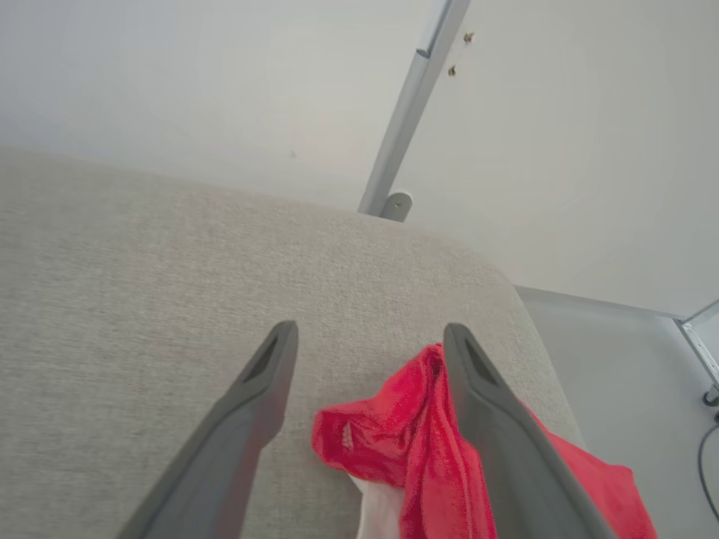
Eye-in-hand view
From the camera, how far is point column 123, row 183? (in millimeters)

290 mm

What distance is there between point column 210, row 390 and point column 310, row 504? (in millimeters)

77 mm

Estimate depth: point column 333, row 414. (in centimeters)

19.2 cm

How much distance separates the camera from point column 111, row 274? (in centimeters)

22.7 cm

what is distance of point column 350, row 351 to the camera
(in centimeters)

24.5 cm

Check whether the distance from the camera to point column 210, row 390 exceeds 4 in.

Yep

